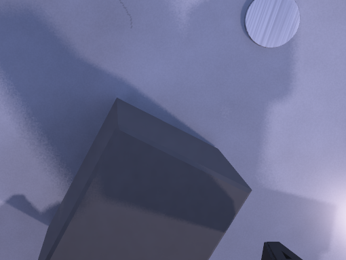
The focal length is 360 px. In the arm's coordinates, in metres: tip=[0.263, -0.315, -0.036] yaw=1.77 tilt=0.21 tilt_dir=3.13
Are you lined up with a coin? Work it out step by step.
Coin: pixel (272, 19)
Going straight down, the gripper lands at: (106, 242)
Error right in the image ≈ 0.076 m
Error up in the image ≈ 0.079 m
Image right, in the arm's axes = (cos(yaw), sin(yaw)) = (cos(1.77), sin(1.77)) = (-0.198, 0.980)
Image up, in the arm's axes = (-sin(yaw), cos(yaw)) = (-0.980, -0.198)
Move = error right × image right + error up × image up = 0.076 × (-0.198, 0.980) + 0.079 × (-0.980, -0.198) = (-0.092, 0.059) m
New position = tip + move = (0.263, -0.315) + (-0.092, 0.059) = (0.171, -0.256) m
Distance to move = √((-0.092)² + 0.059²) = 0.109 m
Lined up (within 0.02 m)? 0.109 ≥ 0.02, so no
